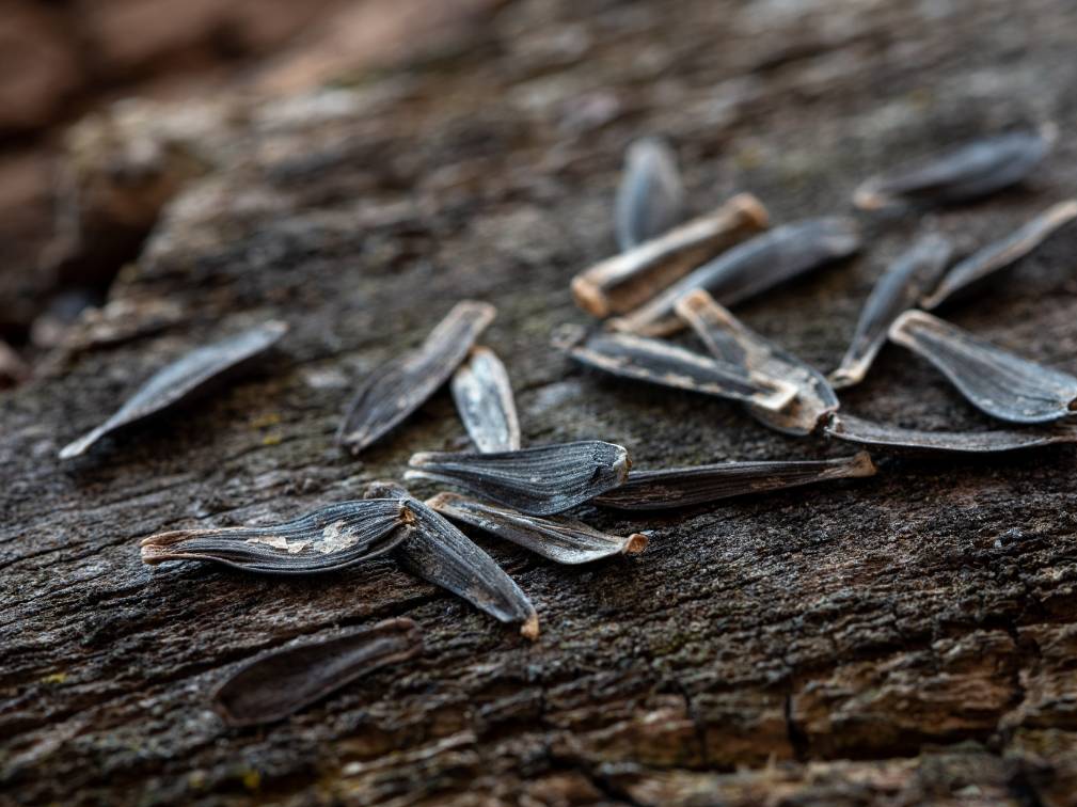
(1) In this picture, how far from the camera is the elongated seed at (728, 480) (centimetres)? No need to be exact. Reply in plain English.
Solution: Looks like 5 centimetres.
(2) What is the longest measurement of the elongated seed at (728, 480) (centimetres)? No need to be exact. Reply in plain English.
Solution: About 1 centimetre.
